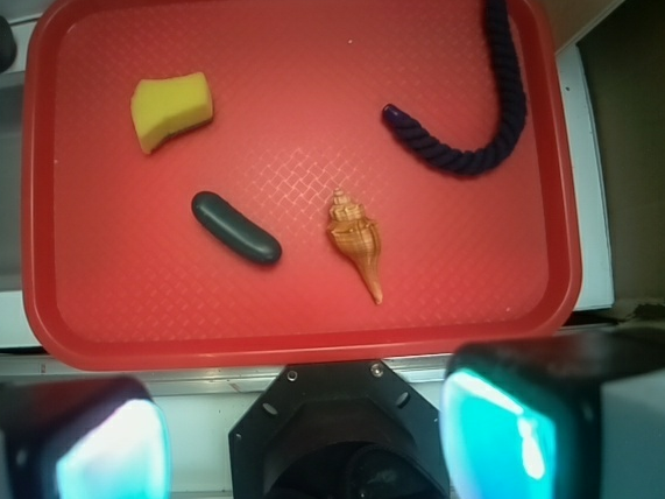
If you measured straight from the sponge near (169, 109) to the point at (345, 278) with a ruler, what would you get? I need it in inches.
Around 6.7 in
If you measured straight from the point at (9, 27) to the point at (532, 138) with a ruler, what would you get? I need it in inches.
Around 16.7 in
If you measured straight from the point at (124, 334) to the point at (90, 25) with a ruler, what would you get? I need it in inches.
Around 9.4 in
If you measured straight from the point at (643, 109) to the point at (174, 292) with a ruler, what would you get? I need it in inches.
Around 14.1 in
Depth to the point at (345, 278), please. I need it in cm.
Around 27.7 cm
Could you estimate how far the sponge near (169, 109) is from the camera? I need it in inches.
Around 10.2 in
